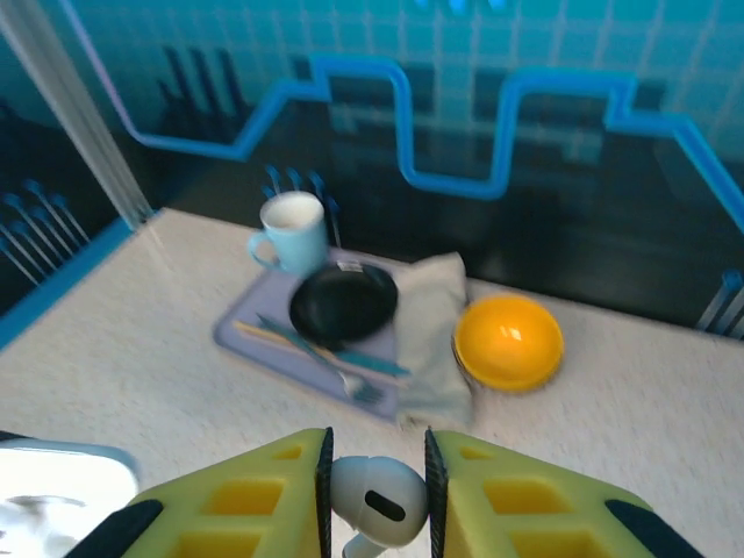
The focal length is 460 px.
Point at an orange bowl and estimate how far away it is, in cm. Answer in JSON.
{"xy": [507, 336], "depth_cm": 52.3}
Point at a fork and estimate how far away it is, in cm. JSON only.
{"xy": [357, 388], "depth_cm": 53.6}
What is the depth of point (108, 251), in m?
0.824
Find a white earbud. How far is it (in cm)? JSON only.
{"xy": [378, 494], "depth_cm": 8.5}
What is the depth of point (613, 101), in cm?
42.7
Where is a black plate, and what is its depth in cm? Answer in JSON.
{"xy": [347, 299], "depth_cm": 63.1}
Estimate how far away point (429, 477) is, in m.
0.087
